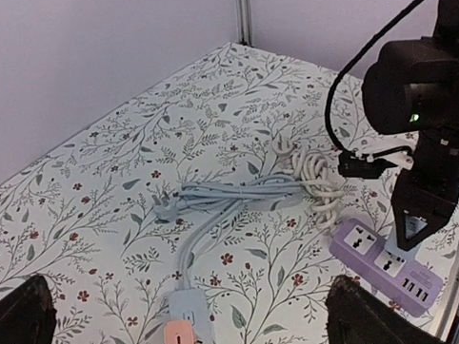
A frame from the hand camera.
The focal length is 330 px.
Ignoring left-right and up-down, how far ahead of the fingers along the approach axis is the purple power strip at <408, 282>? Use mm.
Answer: 131
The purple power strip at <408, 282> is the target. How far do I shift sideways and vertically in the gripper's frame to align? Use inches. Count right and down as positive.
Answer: (10.1, 7.7)
